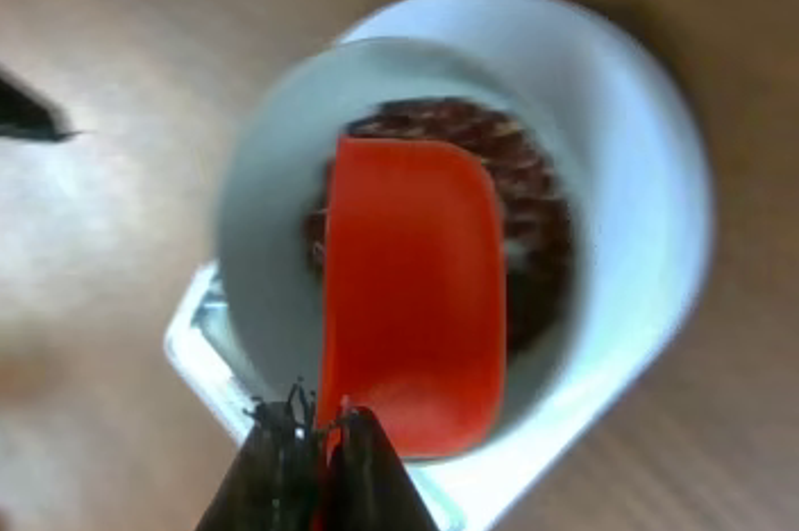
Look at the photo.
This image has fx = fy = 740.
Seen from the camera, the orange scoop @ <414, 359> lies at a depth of 11.5 cm.
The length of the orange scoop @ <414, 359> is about 5.1 cm.
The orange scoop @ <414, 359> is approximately 2.9 cm in width.
